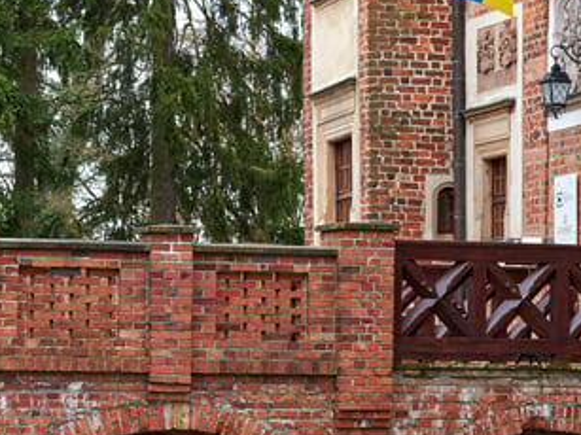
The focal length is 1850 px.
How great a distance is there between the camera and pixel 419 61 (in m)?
23.0

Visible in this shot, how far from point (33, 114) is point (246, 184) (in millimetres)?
3651

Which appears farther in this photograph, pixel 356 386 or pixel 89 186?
pixel 89 186

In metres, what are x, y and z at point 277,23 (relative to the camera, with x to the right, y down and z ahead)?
(-0.22, -3.10, 29.82)

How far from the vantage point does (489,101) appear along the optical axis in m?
22.2

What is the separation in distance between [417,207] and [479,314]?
628cm

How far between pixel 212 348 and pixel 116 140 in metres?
13.5

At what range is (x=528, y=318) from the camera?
56.0 ft

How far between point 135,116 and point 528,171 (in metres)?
9.38

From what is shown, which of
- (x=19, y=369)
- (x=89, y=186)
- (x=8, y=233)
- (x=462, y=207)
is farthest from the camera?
(x=89, y=186)

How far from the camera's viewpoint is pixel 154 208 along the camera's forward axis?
95.3 feet

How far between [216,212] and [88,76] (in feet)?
9.89

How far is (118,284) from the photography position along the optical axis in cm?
1599

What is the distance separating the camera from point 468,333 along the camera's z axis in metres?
17.0

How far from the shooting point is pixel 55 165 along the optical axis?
105ft

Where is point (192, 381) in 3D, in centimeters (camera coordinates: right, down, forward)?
(-85, 142, 1602)

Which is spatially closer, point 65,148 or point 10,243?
point 10,243

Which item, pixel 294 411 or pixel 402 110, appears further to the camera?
pixel 402 110

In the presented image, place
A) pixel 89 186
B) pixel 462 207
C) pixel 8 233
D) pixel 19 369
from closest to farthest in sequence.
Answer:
1. pixel 19 369
2. pixel 462 207
3. pixel 8 233
4. pixel 89 186

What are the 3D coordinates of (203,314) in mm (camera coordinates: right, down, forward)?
(-759, 851, 16123)

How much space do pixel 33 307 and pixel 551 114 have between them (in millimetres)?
7064

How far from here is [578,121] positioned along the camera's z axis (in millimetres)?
20449

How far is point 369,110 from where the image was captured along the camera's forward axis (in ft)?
74.8
